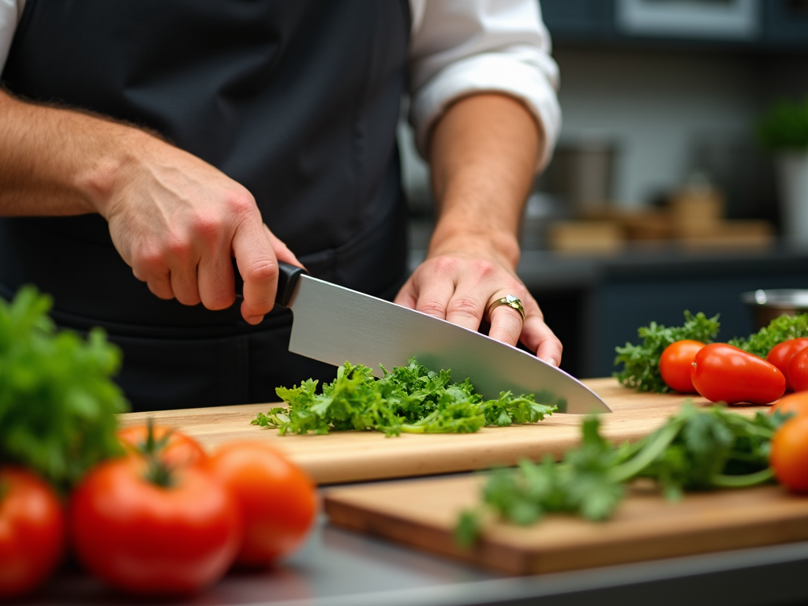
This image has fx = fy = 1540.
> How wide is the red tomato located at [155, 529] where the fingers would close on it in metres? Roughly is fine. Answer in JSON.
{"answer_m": 0.07}
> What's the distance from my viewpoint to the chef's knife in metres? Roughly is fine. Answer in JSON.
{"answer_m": 1.01}
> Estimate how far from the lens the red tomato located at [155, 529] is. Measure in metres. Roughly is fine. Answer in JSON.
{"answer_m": 0.64}
